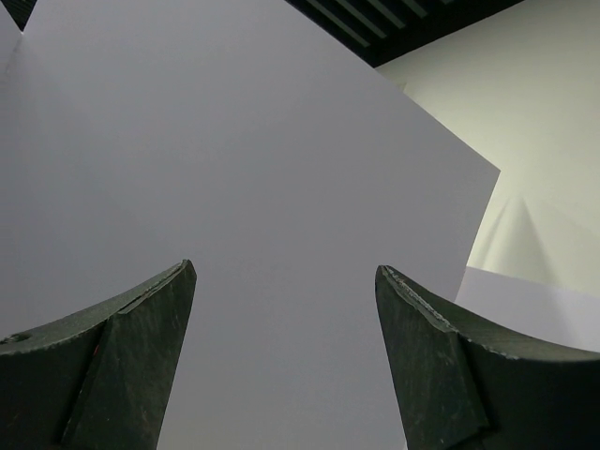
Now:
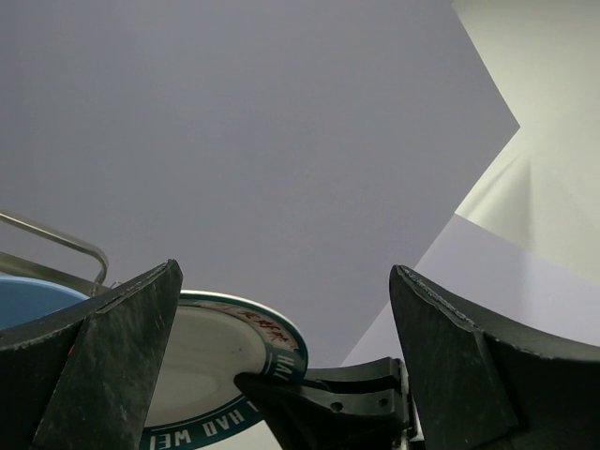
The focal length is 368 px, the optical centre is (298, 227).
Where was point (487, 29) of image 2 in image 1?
[442, 97]
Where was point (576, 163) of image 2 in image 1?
[566, 190]
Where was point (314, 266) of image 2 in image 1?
[338, 354]
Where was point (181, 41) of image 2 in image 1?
[166, 175]
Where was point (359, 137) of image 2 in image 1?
[348, 217]
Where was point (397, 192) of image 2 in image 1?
[401, 260]
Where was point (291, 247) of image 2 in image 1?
[309, 339]
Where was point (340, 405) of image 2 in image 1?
out of view
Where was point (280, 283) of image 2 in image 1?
[308, 380]
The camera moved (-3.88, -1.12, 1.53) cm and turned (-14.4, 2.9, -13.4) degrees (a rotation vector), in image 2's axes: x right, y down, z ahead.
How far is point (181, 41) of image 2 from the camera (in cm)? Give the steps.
Match in image 1: (166, 175)
Lens distortion: small
Without the rotation = (166, 175) rotated by (14.4, -2.9, 13.4) degrees = (162, 38)
Disparity in x = 162 - 181 = -19 px
Pixels from centre = 162 - 298 = -136 px
Depth = (focal length * move right - pixels from centre * move ahead) / disparity = (368 * (-3.88) - (-136) * 1.53) / (-19) = (-1427.84 - (-208.08)) / (-19) = -1219.76 / (-19) = 64.2 cm
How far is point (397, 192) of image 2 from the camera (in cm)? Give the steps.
Match in image 1: (401, 260)
Lens distortion: small
Without the rotation = (401, 260) rotated by (14.4, -2.9, 13.4) degrees = (382, 189)
Disparity in x = 382 - 397 = -15 px
Pixels from centre = 382 - 298 = 84 px
Depth = (focal length * move right - pixels from centre * move ahead) / disparity = (368 * (-3.88) - 84 * 1.53) / (-15) = (-1427.84 - 128.52) / (-15) = -1556.36 / (-15) = 103.8 cm
